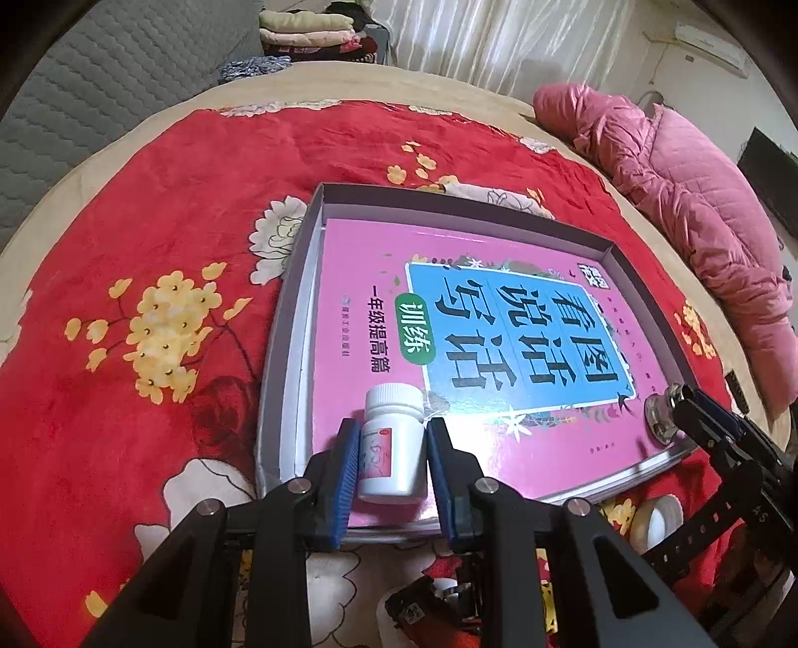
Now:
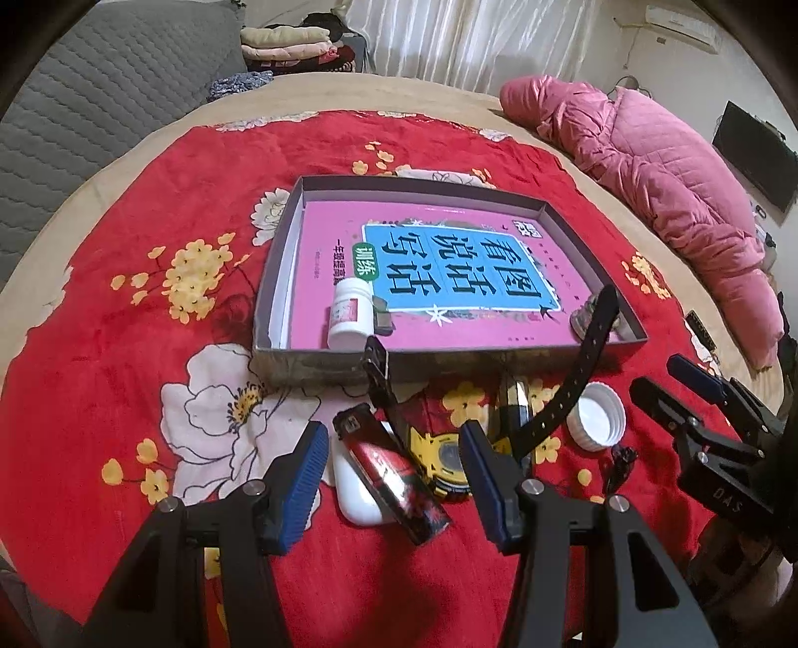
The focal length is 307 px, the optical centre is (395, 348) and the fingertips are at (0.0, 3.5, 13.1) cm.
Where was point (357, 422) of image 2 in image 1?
[421, 610]
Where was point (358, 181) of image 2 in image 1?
[398, 196]
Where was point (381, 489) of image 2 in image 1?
out of view
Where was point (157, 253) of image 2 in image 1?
[120, 290]
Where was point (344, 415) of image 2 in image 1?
[402, 600]
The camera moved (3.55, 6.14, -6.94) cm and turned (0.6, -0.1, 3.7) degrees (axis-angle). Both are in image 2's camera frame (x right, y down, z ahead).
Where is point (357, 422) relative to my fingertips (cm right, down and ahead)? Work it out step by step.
Same point in image 1: (421, 610)
Lens distortion: too large to triangulate
Estimated depth ~ 15.2 cm
Right of the camera = (x - centre x) * depth / focal length = (357 - 395) * 15.2 / 307 = -1.9 cm
Down from the camera = (y - centre y) * depth / focal length = (422 - 348) * 15.2 / 307 = 3.7 cm
From the fingertips = (right, down, depth) - fingertips = (-1.9, 3.7, 15.2) - (0.0, 3.5, 13.1) = (-1.9, 0.2, 2.1) cm
Between the fingers? no
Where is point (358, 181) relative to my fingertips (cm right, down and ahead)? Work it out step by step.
Same point in image 1: (398, 196)
Lens distortion: too large to triangulate
Estimated depth ~ 29.1 cm
Right of the camera ~ -4.0 cm
Down from the camera ~ -17.8 cm
From the fingertips = (right, down, depth) - fingertips = (-4.0, -17.8, 29.1) - (0.0, 3.5, 13.1) = (-4.0, -21.3, 16.0) cm
Between the fingers? no
